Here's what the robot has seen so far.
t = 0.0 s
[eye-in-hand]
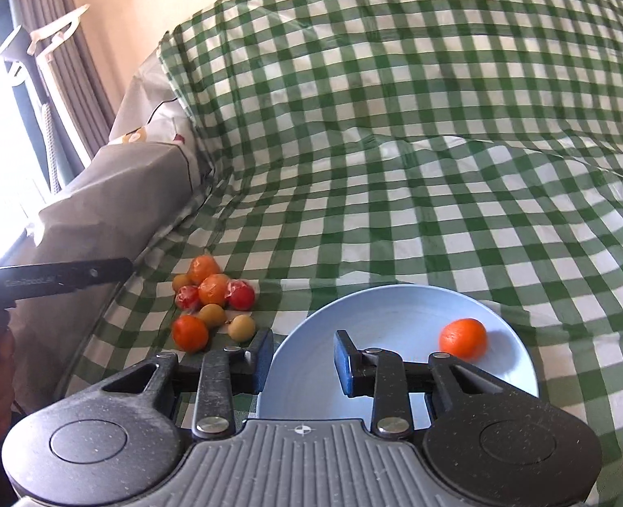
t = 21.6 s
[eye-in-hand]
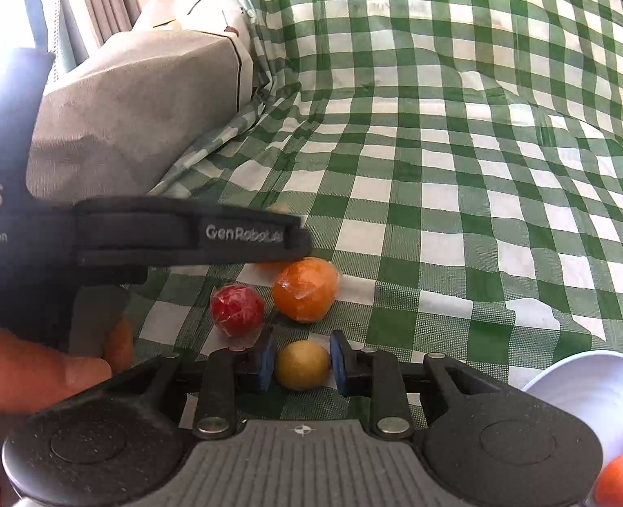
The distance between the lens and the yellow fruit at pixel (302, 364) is 130 mm.
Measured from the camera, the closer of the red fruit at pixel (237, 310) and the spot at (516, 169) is the red fruit at pixel (237, 310).
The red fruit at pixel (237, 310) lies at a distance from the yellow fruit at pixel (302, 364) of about 57 mm.
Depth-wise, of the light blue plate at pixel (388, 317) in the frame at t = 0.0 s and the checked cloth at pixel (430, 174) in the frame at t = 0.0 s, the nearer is the light blue plate.
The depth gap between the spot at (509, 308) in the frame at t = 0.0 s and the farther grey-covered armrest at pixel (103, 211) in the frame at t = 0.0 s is 125 mm.
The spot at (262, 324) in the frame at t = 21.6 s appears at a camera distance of 185 mm.
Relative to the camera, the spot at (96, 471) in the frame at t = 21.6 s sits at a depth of 33 mm.
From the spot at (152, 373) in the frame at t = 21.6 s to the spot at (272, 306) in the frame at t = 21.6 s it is 121 mm.
